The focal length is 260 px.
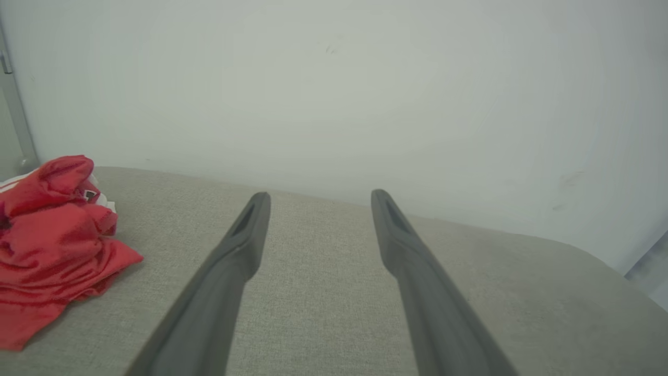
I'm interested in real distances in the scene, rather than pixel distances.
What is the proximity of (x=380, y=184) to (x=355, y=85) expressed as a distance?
25.0 cm

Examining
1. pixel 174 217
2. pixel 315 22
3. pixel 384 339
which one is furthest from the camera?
pixel 315 22

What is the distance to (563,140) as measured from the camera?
2.092 feet

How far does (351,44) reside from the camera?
0.510 metres

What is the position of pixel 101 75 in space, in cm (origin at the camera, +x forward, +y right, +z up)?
(50.4, -47.4, 21.7)

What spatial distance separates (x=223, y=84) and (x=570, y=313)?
70.7 cm

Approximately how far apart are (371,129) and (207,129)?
1.207 ft

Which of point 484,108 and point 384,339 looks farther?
point 484,108

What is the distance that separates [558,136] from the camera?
631 mm

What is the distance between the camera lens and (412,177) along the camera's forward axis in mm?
654

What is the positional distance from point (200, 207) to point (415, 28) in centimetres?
51.3

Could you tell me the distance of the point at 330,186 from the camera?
651mm

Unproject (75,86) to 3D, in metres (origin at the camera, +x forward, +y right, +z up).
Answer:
(0.510, -0.538, 0.198)

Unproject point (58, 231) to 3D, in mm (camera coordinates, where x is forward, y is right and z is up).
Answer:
(194, -219, -40)

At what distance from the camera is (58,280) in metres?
0.192

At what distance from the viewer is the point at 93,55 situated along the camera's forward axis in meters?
0.487

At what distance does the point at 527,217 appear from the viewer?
0.742 m

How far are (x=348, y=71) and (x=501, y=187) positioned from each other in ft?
1.692

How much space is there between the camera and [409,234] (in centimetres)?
7.9

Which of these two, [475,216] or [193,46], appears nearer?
[193,46]

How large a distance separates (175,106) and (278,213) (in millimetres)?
359

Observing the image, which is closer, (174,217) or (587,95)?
(174,217)

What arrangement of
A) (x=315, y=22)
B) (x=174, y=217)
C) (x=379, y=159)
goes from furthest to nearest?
1. (x=379, y=159)
2. (x=315, y=22)
3. (x=174, y=217)
